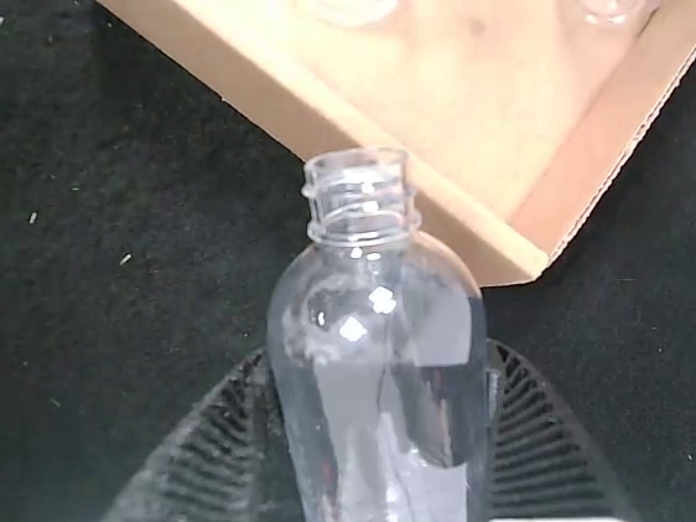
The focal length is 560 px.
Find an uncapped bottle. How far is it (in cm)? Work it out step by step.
Location: (370, 310)
Edge pixels: (273, 371), (488, 371)
Size in the image = 488 - 273 = 215 px
Real size: about 4.4 cm
Distance = focal length * real size / size in the image = 560 * 4.4 / 215 = 11.5 cm
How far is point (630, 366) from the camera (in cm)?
19.7
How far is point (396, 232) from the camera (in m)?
0.106
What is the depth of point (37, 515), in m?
0.163
